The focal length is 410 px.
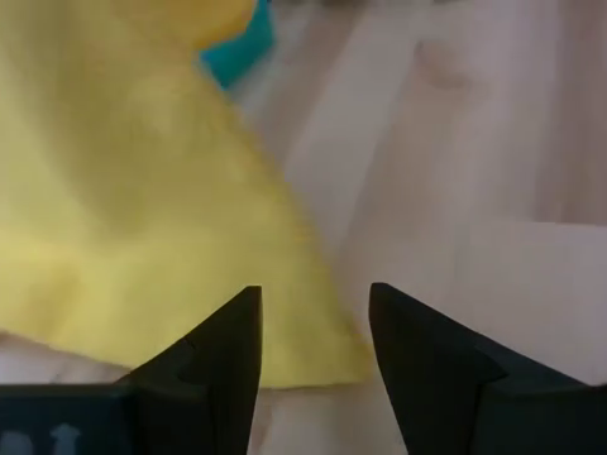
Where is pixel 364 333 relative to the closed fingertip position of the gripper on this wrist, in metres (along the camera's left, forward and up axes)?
(-0.016, 0.020, -0.013)

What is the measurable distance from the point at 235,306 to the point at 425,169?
4.13 inches

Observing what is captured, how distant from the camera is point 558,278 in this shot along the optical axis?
0.121 meters

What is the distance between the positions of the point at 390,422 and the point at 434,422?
44mm

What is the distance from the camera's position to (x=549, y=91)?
167 millimetres

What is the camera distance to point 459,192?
0.496ft

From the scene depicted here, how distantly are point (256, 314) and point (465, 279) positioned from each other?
0.073 meters

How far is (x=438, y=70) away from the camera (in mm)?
200

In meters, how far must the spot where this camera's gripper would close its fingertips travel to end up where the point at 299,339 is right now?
0.027

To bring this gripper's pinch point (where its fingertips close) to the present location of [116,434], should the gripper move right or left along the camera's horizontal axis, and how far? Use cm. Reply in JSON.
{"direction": "left", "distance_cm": 1.9}

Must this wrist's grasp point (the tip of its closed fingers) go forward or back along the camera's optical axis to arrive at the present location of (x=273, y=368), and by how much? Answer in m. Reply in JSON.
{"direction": "forward", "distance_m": 0.020}

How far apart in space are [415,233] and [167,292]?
9.5cm

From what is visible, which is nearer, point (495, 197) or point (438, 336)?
point (438, 336)

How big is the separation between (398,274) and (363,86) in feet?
0.379

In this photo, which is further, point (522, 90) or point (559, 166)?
point (522, 90)

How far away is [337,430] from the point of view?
0.376 feet

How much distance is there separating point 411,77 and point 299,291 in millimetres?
128

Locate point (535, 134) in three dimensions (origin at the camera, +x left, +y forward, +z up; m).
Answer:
(-0.085, 0.156, 0.034)

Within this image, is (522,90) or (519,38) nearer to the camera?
(522,90)

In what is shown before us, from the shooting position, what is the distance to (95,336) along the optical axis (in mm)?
159

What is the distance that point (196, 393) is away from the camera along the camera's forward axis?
53mm

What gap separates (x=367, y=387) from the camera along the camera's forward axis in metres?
0.119

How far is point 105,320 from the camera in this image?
16.0cm

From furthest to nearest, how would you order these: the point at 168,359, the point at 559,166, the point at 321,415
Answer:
the point at 559,166 → the point at 321,415 → the point at 168,359

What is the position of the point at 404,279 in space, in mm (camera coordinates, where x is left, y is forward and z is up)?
(-33, 137, -17)

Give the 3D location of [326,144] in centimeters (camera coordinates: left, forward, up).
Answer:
(-1.1, 19.4, 3.9)

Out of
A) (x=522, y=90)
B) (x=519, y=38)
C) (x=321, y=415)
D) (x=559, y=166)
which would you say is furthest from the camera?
(x=519, y=38)
